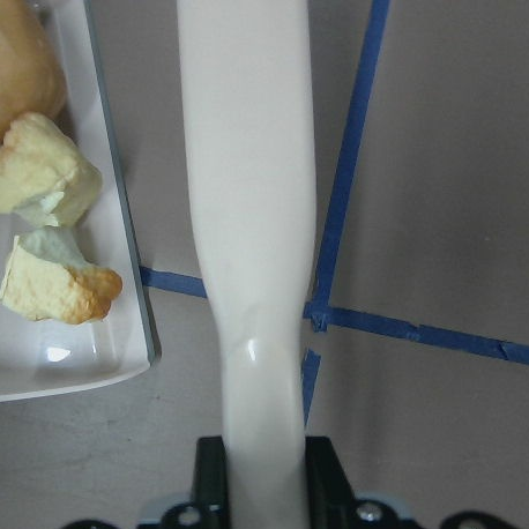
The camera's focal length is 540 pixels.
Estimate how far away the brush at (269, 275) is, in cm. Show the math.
Actual size ~ 3.3 cm
Opposite edges: (203, 279), (310, 274)
Size in pixels = sqrt((310 - 203)**2 + (279 - 274)**2) = 107 px
Distance from the camera = focal length * actual size / size in pixels = 540 * 3.3 / 107 = 16.7 cm
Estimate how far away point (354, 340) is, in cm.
27.4
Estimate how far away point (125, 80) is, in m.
0.277
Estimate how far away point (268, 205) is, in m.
0.161
